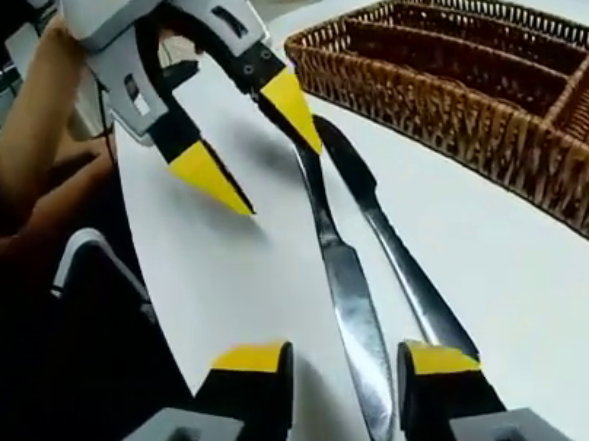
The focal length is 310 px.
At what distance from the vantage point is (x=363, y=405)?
11.4 centimetres

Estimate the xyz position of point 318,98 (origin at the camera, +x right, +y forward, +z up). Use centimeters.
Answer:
(2.1, 27.8, 11.6)

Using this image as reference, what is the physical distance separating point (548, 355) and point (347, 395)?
0.094 meters

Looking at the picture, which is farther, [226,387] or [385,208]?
[385,208]

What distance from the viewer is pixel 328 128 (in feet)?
0.782

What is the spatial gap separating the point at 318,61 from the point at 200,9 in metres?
0.128

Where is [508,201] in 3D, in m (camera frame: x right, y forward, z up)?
(0.122, 0.147, 0.011)

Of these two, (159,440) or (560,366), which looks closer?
(159,440)

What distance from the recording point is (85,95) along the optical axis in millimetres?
1617

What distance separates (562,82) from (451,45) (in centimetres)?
9.9

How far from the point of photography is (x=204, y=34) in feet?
0.474

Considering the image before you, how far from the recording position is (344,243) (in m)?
0.169

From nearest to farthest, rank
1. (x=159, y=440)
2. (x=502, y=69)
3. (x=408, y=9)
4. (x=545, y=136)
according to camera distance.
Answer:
(x=159, y=440) → (x=545, y=136) → (x=502, y=69) → (x=408, y=9)

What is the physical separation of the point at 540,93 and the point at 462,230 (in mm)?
131

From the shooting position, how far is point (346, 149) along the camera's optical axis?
216 millimetres

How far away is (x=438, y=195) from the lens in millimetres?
167

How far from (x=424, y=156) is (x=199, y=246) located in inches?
6.45

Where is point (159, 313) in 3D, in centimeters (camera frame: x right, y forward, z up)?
(-8.8, 18.0, -6.0)

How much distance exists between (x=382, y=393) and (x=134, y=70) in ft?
0.650

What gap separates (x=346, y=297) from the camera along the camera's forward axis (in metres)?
0.149

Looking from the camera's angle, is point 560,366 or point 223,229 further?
point 223,229

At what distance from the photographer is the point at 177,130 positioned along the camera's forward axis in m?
0.145

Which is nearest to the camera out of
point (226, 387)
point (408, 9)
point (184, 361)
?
point (226, 387)
